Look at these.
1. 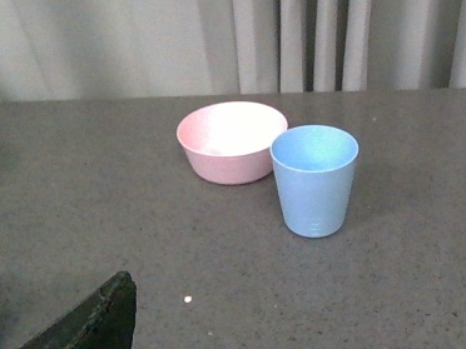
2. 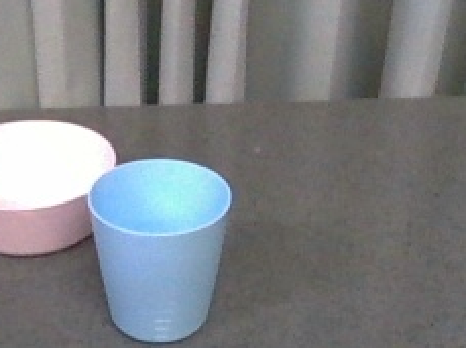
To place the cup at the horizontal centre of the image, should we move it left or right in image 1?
left
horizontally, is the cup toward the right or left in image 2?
left
